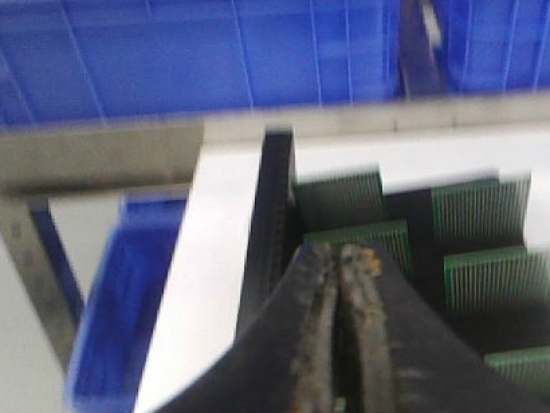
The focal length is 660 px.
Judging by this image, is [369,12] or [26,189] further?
[26,189]

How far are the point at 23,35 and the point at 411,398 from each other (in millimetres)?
561

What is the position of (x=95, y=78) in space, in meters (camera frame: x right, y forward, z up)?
(-0.158, 0.594, 0.114)

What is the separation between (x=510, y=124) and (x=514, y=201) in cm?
22.4

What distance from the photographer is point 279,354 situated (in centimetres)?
8.5

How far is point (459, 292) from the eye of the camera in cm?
37.3

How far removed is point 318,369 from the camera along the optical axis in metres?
0.090

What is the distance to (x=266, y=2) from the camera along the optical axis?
0.529m

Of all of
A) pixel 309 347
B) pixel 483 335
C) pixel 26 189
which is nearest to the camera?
pixel 309 347

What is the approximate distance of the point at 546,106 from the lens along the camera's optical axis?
593 mm

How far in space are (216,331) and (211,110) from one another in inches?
9.44

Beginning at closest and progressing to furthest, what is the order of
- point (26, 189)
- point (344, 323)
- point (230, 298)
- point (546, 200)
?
point (344, 323)
point (230, 298)
point (546, 200)
point (26, 189)

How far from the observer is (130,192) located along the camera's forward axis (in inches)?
26.87

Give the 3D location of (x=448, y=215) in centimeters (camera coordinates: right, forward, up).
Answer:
(11.2, 41.8, -0.6)

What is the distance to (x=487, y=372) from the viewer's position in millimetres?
78

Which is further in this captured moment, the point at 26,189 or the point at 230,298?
the point at 26,189

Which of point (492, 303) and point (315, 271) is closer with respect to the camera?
point (315, 271)

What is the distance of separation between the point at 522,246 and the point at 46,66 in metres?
0.420

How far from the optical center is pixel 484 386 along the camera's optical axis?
2.88 inches

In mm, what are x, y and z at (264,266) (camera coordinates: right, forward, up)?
(-5, 361, -32)

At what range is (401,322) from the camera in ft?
0.305

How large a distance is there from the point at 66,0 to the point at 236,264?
25.1cm

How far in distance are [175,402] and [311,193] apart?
364 millimetres
